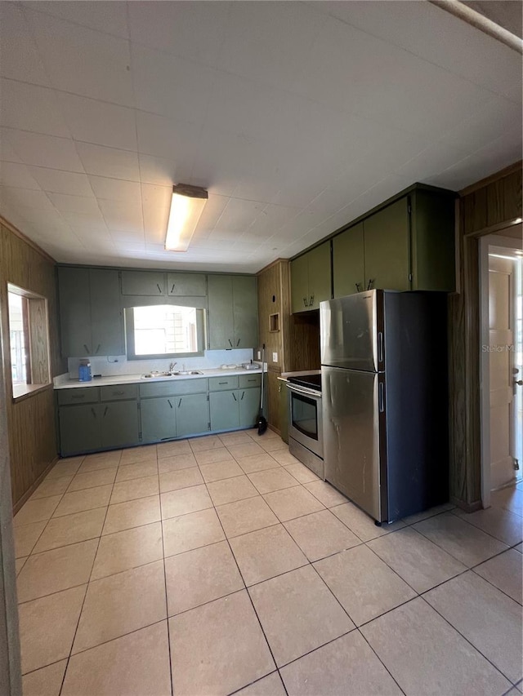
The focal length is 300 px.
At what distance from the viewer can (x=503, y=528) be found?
6.88 feet

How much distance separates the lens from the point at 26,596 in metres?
1.67

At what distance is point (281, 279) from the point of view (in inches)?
152

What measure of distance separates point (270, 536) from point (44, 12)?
275 centimetres

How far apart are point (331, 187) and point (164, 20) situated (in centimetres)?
132

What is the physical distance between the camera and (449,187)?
2148 millimetres

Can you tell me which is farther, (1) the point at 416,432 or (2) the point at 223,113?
(1) the point at 416,432

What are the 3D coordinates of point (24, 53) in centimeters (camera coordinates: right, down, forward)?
(-87, -109, 112)

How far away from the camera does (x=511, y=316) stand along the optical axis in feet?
8.80

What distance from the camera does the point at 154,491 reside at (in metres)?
2.71

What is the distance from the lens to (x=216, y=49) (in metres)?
1.12

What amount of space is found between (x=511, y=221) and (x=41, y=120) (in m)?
2.70

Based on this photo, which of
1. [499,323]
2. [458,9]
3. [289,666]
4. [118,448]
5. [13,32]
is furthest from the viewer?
[118,448]

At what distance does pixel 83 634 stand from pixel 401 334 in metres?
2.49

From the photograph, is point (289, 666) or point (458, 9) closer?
point (458, 9)

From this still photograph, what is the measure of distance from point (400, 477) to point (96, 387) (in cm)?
332

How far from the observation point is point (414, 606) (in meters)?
1.56

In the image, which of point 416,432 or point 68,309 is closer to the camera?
point 416,432

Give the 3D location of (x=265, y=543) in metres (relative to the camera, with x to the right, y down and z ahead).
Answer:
(0.03, 1.30, 2.03)

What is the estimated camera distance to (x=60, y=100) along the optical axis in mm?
1314

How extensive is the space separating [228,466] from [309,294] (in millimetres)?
2060

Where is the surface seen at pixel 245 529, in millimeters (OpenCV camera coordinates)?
(-113, 1296, 2162)

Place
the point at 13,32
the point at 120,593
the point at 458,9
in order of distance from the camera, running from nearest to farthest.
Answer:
the point at 458,9 → the point at 13,32 → the point at 120,593
